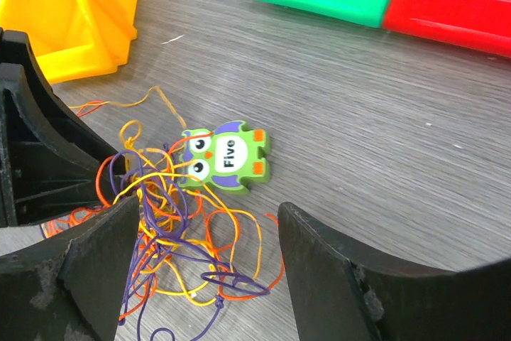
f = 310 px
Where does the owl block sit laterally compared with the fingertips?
right 0.013 meters
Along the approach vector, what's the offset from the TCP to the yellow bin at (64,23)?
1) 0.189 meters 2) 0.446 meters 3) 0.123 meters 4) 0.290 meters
4) 0.290 meters
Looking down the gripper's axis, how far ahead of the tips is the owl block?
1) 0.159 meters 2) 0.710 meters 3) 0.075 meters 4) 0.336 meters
3) 0.075 meters
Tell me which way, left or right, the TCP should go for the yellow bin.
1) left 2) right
1) left
